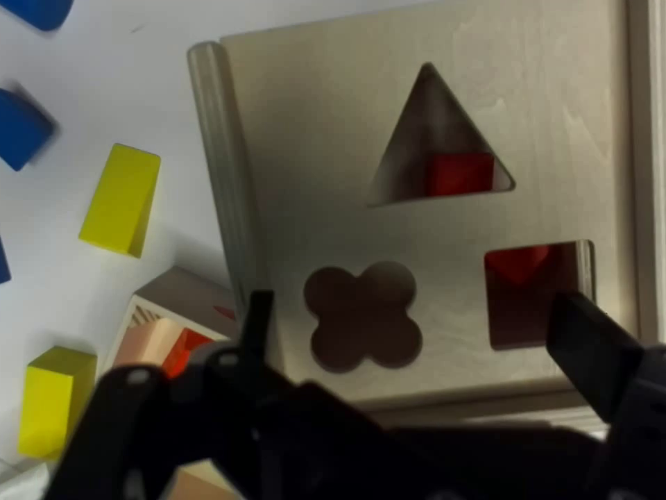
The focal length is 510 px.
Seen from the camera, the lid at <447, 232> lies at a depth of 0.166 metres.
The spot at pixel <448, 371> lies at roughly 0.175 metres from the camera.
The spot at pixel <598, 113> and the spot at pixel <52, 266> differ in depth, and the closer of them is the spot at pixel <598, 113>.
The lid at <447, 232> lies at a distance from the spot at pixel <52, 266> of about 0.259 metres.
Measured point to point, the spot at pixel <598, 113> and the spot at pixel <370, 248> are 0.080 metres apart.
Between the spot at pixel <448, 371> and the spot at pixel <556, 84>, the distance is 0.097 metres.
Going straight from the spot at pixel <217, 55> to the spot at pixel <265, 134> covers 0.027 metres.
